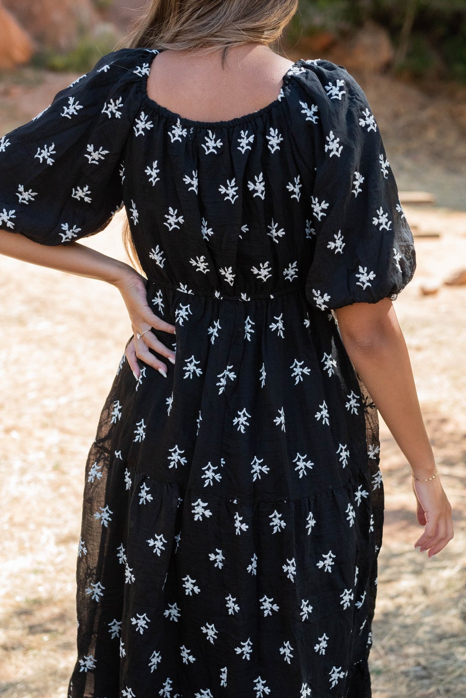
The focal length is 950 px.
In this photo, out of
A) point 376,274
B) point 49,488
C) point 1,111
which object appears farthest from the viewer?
point 1,111

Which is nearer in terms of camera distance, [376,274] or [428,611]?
[376,274]

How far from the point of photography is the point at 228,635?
1.57 meters

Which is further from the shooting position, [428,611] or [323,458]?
[428,611]

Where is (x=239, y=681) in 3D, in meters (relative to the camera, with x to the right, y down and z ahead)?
(0.01, 0.56, 1.57)

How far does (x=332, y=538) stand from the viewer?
5.15 feet

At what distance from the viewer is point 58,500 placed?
3929 millimetres

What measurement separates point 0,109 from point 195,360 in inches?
433

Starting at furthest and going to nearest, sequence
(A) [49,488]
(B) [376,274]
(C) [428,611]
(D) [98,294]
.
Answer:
(D) [98,294] > (A) [49,488] > (C) [428,611] > (B) [376,274]

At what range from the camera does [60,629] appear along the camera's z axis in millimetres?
3121

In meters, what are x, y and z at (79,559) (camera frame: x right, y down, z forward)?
(-0.29, 0.40, 1.80)

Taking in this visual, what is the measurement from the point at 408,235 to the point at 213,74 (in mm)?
394

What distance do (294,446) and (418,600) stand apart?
200cm

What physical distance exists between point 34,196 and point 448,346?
14.8ft

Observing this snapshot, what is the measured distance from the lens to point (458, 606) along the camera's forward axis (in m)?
3.25

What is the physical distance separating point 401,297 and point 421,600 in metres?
4.00

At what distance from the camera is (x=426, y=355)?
18.6 feet

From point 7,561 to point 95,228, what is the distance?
7.11ft

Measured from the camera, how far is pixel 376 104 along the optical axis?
546 inches

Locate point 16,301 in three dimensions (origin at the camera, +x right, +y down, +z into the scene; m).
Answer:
(-1.41, -0.31, 6.19)

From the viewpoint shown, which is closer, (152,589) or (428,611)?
(152,589)

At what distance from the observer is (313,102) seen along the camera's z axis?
4.65ft

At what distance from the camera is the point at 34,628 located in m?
3.12
